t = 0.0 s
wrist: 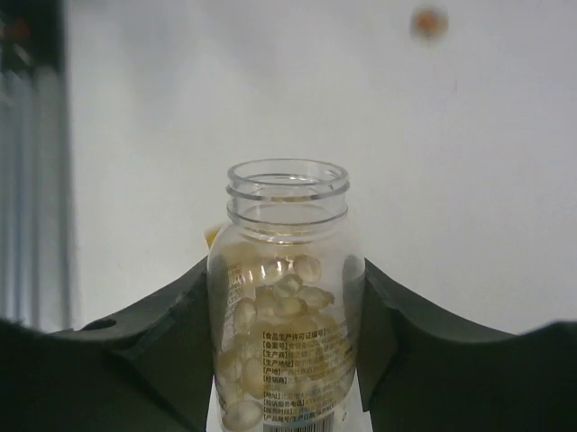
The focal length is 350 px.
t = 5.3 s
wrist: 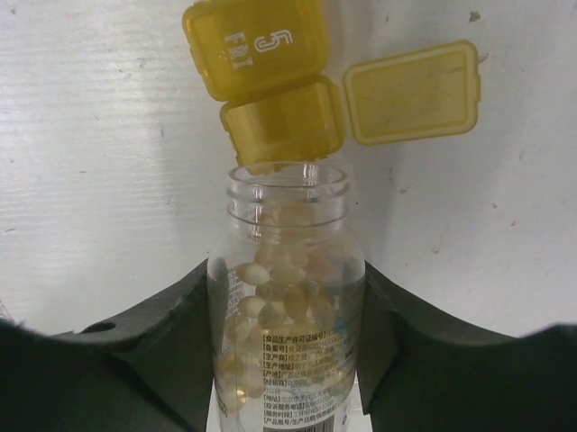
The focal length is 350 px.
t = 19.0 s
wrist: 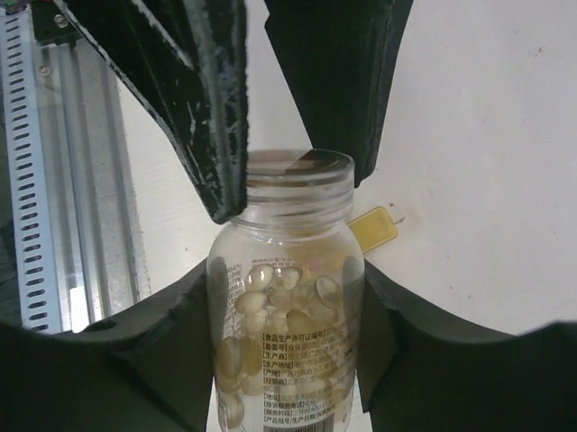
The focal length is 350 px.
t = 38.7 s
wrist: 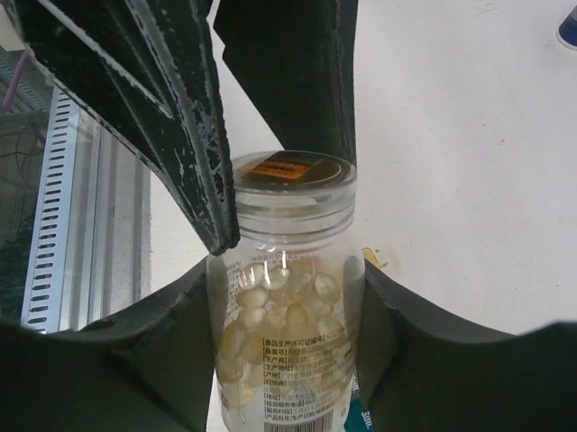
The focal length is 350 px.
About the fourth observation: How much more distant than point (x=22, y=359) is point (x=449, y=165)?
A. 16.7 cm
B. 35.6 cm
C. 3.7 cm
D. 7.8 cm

B

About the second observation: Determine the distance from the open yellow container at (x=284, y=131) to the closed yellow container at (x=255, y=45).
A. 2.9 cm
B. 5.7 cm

A

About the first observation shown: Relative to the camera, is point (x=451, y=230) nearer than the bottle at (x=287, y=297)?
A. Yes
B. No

B

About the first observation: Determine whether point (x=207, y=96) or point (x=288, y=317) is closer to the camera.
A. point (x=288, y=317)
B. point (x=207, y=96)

A

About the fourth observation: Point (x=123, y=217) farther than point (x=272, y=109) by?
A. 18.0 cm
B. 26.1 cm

B

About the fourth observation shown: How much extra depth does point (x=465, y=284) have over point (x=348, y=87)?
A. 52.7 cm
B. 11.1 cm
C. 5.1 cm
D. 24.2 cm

D

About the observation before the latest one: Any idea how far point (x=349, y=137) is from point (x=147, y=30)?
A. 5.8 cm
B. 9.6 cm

A

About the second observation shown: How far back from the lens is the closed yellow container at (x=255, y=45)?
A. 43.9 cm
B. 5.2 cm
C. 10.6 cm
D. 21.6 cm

C

